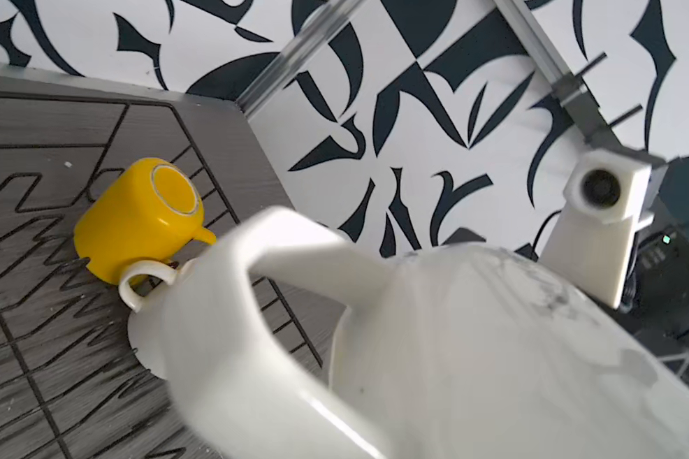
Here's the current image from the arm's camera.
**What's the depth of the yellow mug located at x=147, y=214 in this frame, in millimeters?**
395 mm

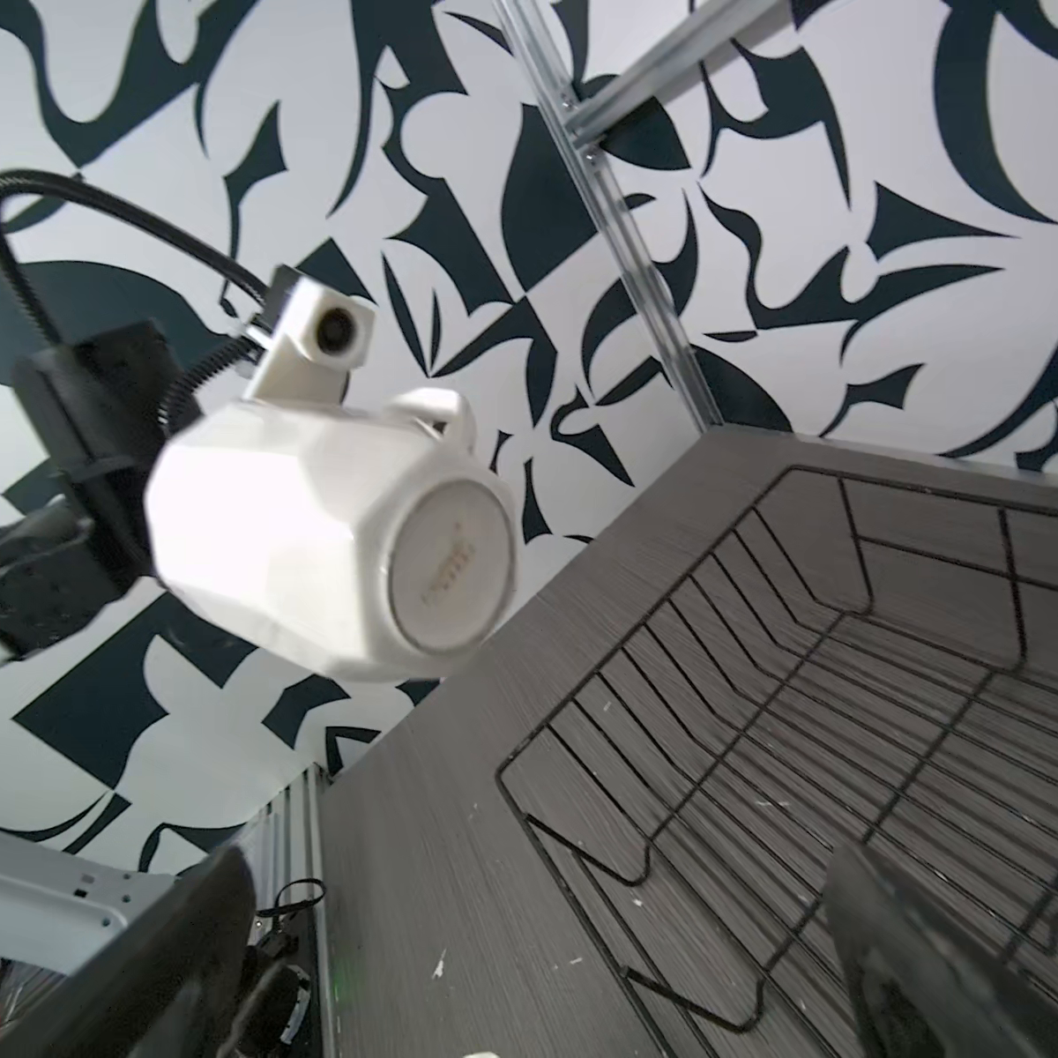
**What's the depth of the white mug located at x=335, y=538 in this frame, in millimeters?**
144 mm

